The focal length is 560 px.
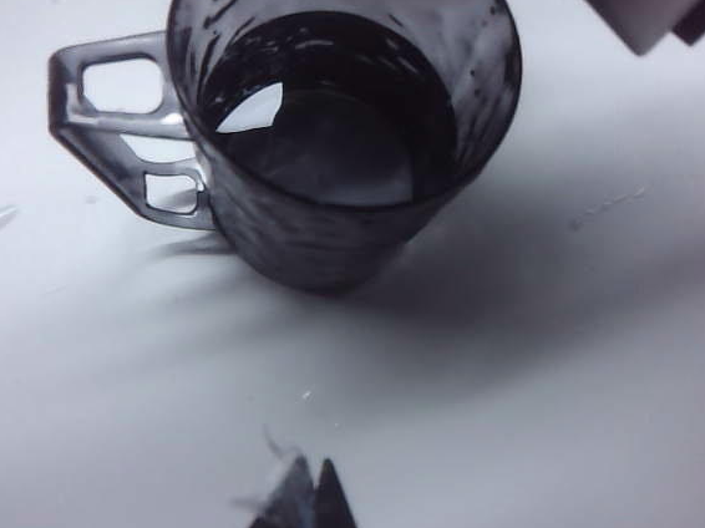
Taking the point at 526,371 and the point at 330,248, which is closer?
the point at 330,248

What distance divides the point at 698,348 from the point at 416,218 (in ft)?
0.530

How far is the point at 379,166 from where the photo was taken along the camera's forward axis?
0.695 feet

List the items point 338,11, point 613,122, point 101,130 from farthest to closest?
point 613,122
point 338,11
point 101,130

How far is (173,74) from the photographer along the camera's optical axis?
0.371 feet

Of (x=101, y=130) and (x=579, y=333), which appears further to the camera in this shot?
(x=579, y=333)

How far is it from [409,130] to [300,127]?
41 mm

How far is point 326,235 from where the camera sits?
128 mm

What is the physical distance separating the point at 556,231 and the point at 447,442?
93 millimetres

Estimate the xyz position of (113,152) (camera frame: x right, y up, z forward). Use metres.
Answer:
(-0.064, 0.030, 0.153)

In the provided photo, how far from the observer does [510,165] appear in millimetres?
227

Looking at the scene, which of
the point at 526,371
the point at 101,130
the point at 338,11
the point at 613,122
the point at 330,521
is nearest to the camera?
the point at 330,521

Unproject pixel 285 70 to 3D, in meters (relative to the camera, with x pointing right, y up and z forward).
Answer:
(-0.023, 0.066, 0.192)

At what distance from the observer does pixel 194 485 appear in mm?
183

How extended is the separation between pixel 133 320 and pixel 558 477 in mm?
158

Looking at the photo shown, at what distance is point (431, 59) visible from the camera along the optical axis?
163 mm

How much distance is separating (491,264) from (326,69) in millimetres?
94

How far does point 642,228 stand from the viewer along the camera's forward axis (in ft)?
0.756

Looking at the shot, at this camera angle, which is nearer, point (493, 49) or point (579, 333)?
point (493, 49)

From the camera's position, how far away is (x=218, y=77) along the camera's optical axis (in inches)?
6.51

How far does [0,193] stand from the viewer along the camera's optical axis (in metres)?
0.193

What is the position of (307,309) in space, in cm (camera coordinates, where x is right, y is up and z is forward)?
(-1.6, -1.6, 20.1)

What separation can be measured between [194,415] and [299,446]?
3.6 centimetres
